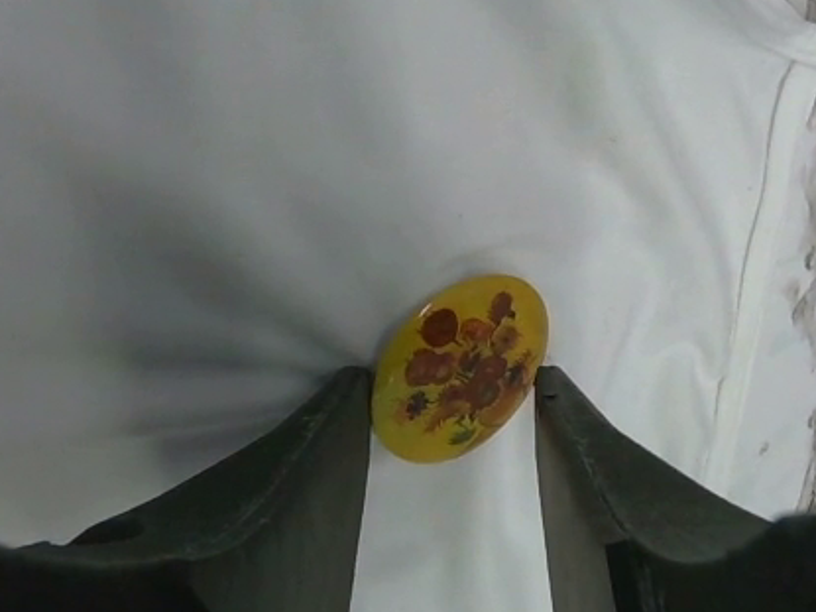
To line the gripper up with the thin matt cloth garment at x=215, y=81, it needs to move 3.5 centimetres to the left.
The gripper's remaining advance to be level with the thin matt cloth garment at x=215, y=81 is 2.0 centimetres.
